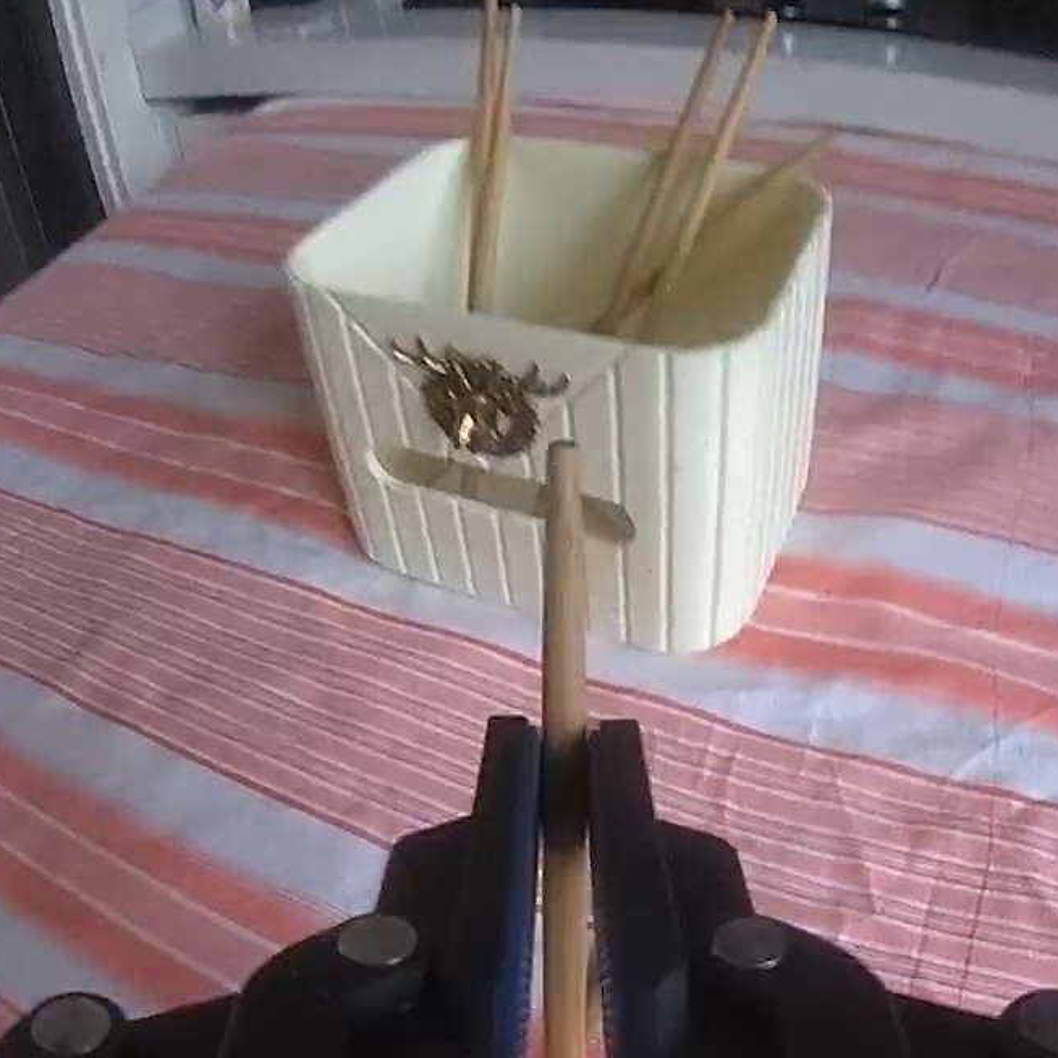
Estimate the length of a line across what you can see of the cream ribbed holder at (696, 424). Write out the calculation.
True size ≈ 17.9 cm
Edge pixels: (517, 608), (574, 144)
Size in the image = sqrt((574 - 517)^2 + (608 - 144)^2) = 467 px
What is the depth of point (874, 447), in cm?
40.9
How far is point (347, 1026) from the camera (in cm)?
6.5
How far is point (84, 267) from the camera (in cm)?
59.8
